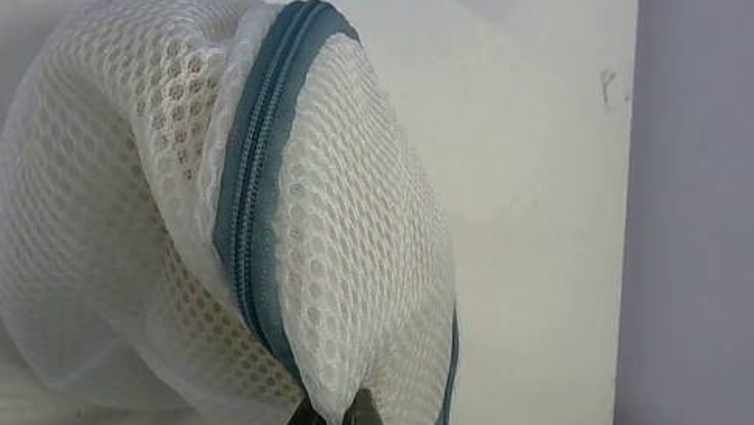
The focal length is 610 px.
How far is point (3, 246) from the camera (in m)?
0.146
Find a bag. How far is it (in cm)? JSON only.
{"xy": [219, 238], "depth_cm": 11.4}
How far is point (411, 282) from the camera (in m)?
0.144
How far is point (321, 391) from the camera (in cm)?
11.3
